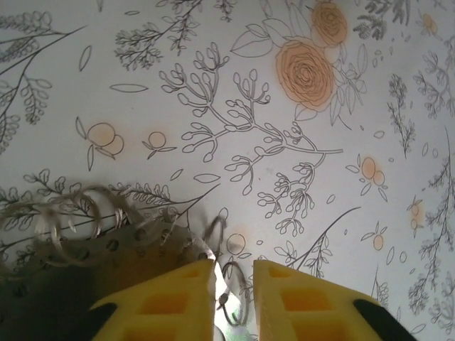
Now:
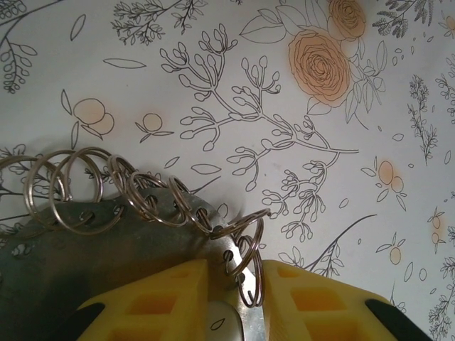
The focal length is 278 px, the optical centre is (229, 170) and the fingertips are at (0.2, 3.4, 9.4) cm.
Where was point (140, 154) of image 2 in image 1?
[148, 169]
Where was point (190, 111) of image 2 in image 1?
[189, 127]
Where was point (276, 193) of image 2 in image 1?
[269, 195]
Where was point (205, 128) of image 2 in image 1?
[204, 141]
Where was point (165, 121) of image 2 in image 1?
[168, 138]
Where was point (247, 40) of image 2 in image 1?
[237, 55]
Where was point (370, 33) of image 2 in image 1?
[351, 37]
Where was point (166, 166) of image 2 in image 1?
[171, 178]
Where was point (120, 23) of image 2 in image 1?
[122, 50]
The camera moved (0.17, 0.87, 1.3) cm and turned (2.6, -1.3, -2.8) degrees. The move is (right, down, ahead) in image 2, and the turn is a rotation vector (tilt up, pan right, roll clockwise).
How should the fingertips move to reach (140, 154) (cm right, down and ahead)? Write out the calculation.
Same point in image 1: (148, 169)
Lens distortion: small
With the camera's turn undone = (148, 169) rotated by (-2.6, 1.3, 2.8) degrees = (155, 178)
Shift in y = 178 - 154 = 24 px
Pixels from centre = 178 - 170 = 8 px
Depth = (focal length * move down - pixels from centre * move ahead) / shift = (278 * 0.87 - 8 * 1.3) / 24 = (241.86 - 10.4) / 24 = 231.46 / 24 = 9.6 cm
Right of the camera = (x - centre x) * depth / focal length = (140 - 229) * 9.6 / 278 = -3.1 cm
Down from the camera = (y - centre y) * depth / focal length = (154 - 170) * 9.6 / 278 = -0.6 cm
From the fingertips = (right, down, depth) - fingertips = (-3.1, -0.6, 9.6) - (0.2, 3.4, 9.4) = (-3.3, -4.0, 0.2) cm
Between the fingers? no
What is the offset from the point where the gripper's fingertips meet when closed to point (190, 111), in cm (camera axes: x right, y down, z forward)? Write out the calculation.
Same point in image 1: (189, 127)
Lens distortion: small
With the camera's turn undone = (189, 127) rotated by (-2.6, 1.3, 2.8) degrees = (197, 138)
Shift in y = 138 - 111 = 27 px
Pixels from centre = 138 - 170 = -32 px
Depth = (focal length * move down - pixels from centre * move ahead) / shift = (278 * 0.87 - (-32) * 1.3) / 27 = (241.86 - (-41.6)) / 27 = 283.46 / 27 = 10.5 cm
Right of the camera = (x - centre x) * depth / focal length = (190 - 229) * 10.5 / 278 = -1.5 cm
Down from the camera = (y - centre y) * depth / focal length = (111 - 170) * 10.5 / 278 = -2.2 cm
From the fingertips = (right, down, depth) - fingertips = (-1.5, -2.2, 10.5) - (0.2, 3.4, 9.4) = (-1.7, -5.6, 1.1) cm
Between the fingers? no
